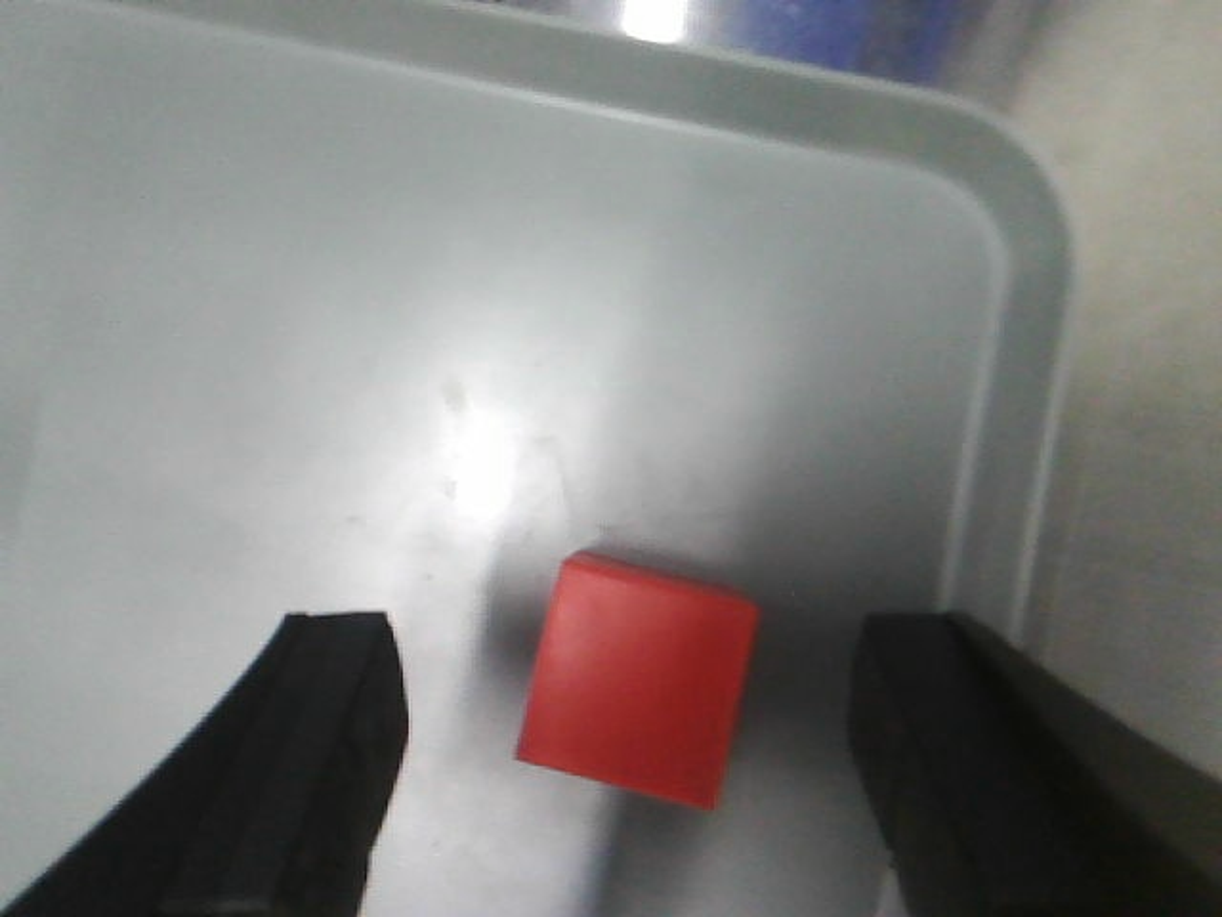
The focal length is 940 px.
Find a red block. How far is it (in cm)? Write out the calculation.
Location: (642, 648)
Edge pixels: (613, 784), (665, 576)
Size in pixels = sqrt((665 - 613)^2 + (784 - 576)^2) = 214 px
Actual size: about 3.7 cm
Depth = focal length * actual size / size in pixels = 940 * 3.7 / 214 = 16.3 cm
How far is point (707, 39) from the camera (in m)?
0.210
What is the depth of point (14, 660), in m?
0.218
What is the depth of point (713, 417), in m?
0.210
